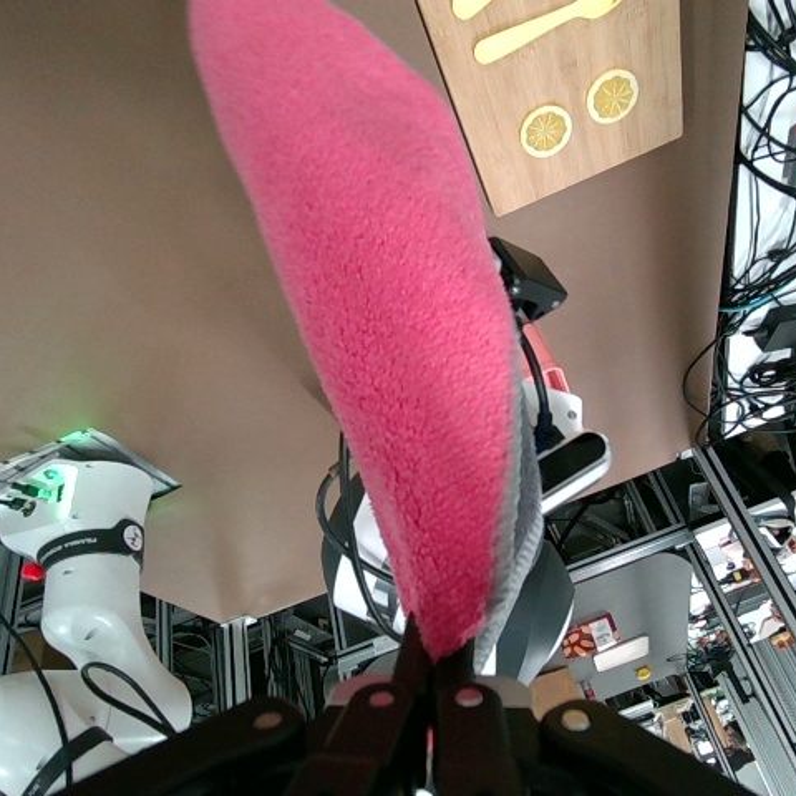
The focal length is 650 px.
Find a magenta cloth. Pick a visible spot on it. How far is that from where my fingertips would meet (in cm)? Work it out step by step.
Where the fingertips would meet: pixel (440, 648), depth ≈ 16.4 cm
Magenta cloth: pixel (345, 148), depth ≈ 16.7 cm
Ahead = object depth - fingertip depth = 16.7 - 16.4 = 0.3 cm
Right of the fingertips ≈ -2.5 cm
Down from the fingertips ≈ -12.9 cm
Total distance = √(ahead² + right² + down²) = √(0.3² + (-2.5)² + (-12.9)²) = 13.1 cm
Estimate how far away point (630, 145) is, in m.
0.763
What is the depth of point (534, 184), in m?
0.767
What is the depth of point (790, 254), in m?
1.035
